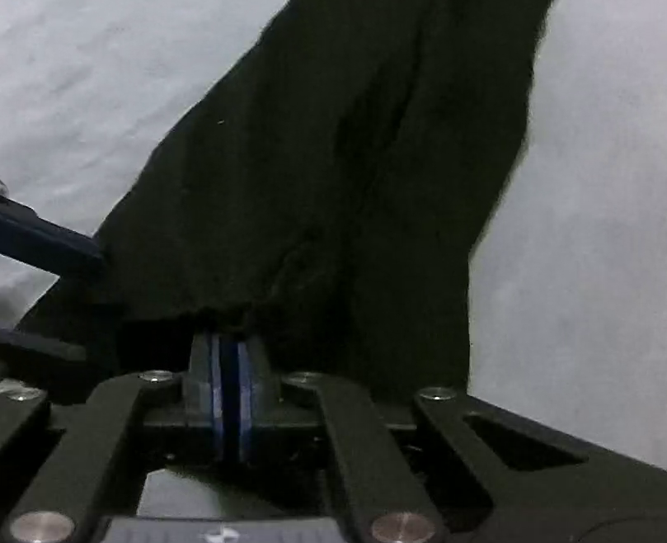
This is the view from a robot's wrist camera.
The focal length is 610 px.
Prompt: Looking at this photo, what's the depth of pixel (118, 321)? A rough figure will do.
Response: 212mm

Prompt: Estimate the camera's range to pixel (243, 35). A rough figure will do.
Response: 380mm

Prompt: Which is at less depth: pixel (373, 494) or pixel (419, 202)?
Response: pixel (373, 494)

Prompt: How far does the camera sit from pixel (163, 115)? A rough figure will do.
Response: 325mm

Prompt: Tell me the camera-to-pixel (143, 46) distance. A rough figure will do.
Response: 387mm

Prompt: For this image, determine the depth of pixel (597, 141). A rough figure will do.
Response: 273mm

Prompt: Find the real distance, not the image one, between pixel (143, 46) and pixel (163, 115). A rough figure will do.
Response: 97mm

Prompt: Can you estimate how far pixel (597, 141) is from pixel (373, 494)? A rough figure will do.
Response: 253mm

